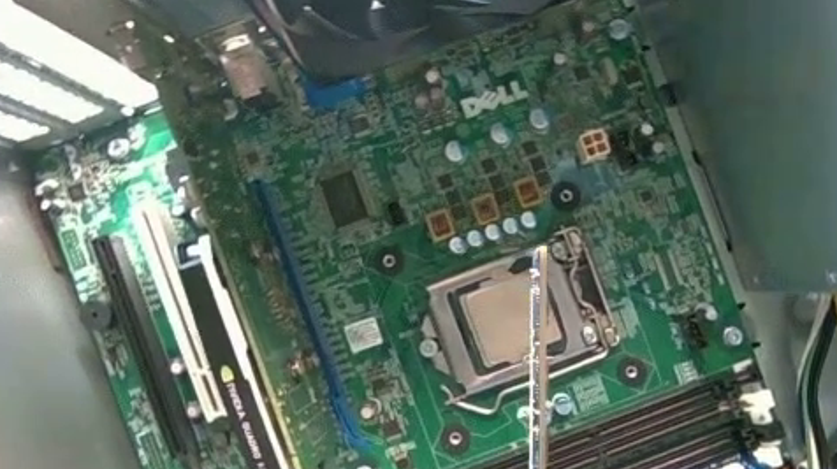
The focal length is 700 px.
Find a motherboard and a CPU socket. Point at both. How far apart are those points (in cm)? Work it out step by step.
Motherboard: at (296, 264), depth ≈ 27.3 cm
CPU socket: at (475, 318), depth ≈ 27.3 cm
Offset across the image ≈ 7.3 cm
Depth offset = 27.3 - 27.3 = 0.0 cm
Total distance = √(offset across the image² + depth offset²) = √(7.3² + 0.0²) = 7.3 cm
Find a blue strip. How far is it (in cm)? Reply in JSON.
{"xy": [261, 190], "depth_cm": 26.6}
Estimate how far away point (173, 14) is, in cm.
21.6
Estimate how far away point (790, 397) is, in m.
0.290
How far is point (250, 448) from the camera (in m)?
0.206
